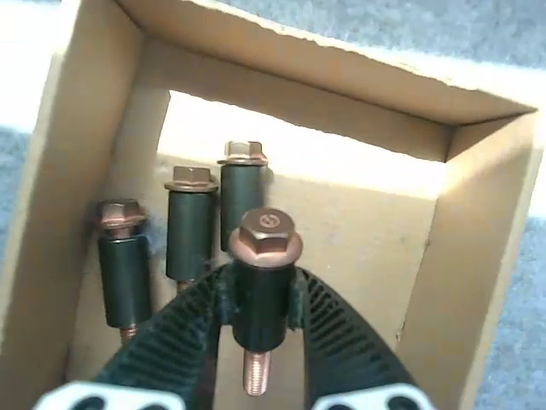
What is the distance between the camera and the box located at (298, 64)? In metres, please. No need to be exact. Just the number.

0.14

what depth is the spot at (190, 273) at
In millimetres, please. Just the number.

149

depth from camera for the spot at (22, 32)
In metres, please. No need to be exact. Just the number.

0.15

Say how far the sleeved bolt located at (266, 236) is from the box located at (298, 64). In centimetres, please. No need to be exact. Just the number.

7

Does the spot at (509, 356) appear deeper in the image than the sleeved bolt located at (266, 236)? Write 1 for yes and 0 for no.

1

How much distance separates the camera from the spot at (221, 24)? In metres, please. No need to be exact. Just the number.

0.12

